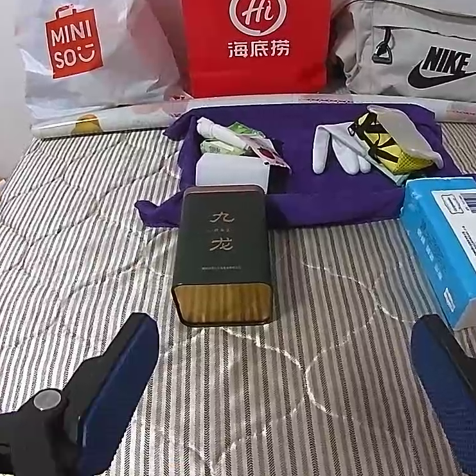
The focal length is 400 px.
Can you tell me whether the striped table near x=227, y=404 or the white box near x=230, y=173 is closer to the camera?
striped table
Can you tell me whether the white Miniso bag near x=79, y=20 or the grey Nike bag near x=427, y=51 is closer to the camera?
white Miniso bag
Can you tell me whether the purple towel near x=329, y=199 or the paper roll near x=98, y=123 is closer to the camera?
purple towel
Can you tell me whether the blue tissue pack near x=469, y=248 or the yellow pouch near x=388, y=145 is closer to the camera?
blue tissue pack
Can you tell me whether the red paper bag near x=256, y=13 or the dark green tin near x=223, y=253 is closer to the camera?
dark green tin
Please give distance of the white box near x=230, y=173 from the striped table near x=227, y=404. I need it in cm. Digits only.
24.4
